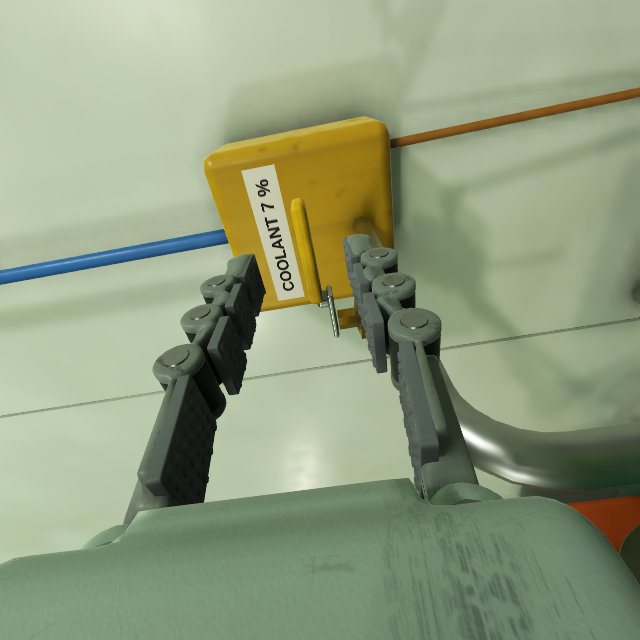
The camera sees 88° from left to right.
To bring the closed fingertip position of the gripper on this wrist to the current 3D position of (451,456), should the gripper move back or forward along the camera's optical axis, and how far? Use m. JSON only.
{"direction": "back", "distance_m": 0.083}

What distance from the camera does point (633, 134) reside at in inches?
16.70

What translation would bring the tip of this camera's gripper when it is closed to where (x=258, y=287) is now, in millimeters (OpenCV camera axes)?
(-22, 1, 11)

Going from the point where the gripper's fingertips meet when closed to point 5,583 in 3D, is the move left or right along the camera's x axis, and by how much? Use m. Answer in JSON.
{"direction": "left", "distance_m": 0.031}

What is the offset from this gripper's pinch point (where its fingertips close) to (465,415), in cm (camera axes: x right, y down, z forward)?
(7.0, 5.7, -0.9)

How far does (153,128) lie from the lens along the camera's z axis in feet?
1.314

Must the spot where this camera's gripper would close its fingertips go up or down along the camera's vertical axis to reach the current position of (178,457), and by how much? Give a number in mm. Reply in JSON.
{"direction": "down", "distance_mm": 48}

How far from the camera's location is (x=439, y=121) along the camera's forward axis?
0.408 m

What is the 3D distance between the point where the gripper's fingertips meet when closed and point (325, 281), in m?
0.270

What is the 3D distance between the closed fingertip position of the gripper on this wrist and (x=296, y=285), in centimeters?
27.1

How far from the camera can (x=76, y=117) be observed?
0.391m

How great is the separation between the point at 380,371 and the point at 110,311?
572 mm

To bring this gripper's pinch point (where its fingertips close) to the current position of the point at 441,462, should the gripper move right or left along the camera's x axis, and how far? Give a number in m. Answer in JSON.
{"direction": "right", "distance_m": 0.032}

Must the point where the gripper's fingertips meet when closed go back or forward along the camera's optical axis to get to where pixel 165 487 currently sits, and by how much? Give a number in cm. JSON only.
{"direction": "back", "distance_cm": 8.1}

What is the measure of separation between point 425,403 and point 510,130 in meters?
0.484

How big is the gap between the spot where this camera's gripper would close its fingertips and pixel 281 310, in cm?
41.2

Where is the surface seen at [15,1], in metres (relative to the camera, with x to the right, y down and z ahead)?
(-0.310, -0.324, 0.334)

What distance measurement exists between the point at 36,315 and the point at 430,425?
68.8 centimetres

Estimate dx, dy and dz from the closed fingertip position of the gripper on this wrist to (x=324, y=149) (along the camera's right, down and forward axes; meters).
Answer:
(0.013, -0.156, 0.183)

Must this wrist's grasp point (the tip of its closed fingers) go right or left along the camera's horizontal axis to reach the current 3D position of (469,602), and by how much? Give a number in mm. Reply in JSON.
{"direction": "right", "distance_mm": 23}
